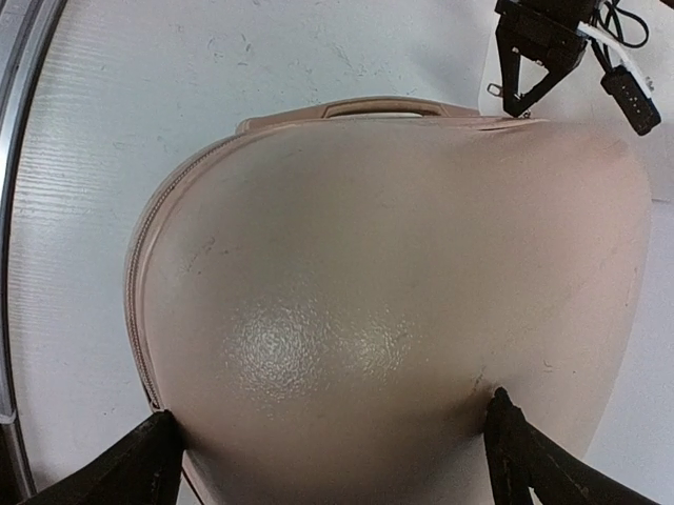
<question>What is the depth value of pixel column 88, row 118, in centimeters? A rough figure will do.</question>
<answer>20cm</answer>
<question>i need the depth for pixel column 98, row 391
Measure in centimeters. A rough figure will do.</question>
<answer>24cm</answer>
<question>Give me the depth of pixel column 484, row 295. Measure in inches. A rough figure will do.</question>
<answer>4in</answer>
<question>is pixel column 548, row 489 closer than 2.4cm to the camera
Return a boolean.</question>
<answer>false</answer>
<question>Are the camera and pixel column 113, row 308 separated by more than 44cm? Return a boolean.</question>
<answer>false</answer>
